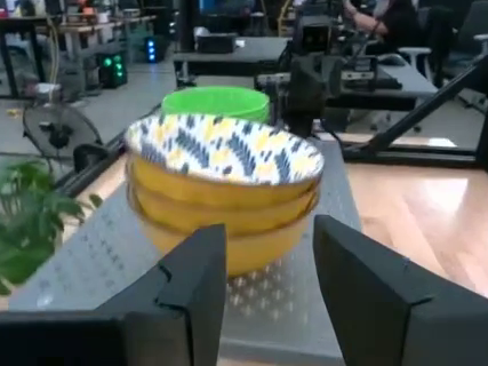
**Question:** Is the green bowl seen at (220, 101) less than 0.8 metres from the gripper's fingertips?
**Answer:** yep

